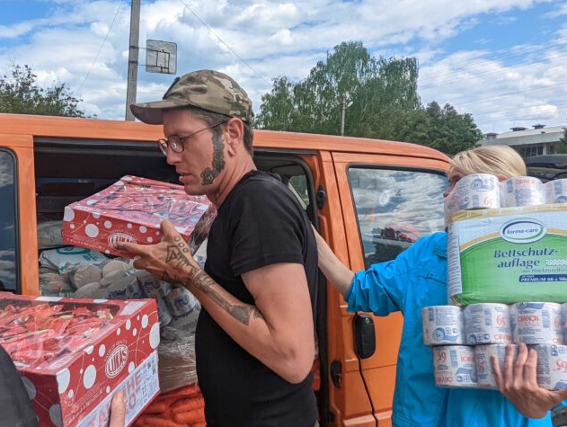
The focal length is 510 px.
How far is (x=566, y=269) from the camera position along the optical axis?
157 cm

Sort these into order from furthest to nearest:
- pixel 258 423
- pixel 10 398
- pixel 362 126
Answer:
pixel 362 126 → pixel 258 423 → pixel 10 398

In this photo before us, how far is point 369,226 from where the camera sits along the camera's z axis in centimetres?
262

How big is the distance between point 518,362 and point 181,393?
1.17 m

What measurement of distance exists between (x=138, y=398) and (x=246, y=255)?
1.65ft

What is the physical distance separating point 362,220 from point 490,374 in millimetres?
1104

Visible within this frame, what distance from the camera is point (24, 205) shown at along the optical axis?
68.6 inches

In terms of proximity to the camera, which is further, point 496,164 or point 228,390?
point 496,164

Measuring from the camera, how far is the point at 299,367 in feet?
4.92

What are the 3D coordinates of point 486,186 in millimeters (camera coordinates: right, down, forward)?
(618, -80, 1732)

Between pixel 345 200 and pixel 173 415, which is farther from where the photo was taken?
pixel 345 200

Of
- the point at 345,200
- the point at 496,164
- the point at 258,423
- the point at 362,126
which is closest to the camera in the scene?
the point at 258,423

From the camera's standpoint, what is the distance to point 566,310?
157 cm

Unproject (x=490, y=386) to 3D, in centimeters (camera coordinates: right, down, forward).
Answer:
(59, 51, 160)

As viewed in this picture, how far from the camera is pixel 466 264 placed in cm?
168

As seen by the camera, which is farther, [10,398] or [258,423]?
[258,423]

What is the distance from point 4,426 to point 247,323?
2.87 feet

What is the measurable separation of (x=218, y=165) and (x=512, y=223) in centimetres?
90

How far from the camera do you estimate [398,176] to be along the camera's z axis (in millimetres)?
2786

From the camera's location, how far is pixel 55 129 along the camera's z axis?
188 cm

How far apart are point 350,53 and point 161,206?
1811 inches

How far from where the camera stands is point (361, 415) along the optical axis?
2.28 metres

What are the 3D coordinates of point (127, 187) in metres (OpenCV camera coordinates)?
(-0.65, -0.11, 2.06)
